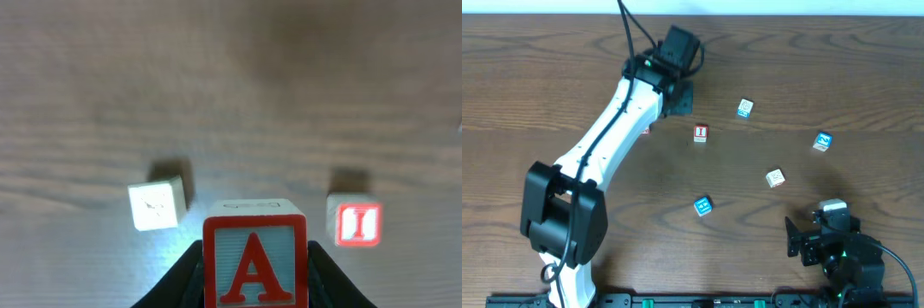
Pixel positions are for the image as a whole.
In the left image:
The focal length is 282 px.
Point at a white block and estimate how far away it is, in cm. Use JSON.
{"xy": [158, 206], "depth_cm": 19.5}
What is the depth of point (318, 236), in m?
0.227
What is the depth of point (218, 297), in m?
0.076
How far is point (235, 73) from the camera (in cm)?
21.6
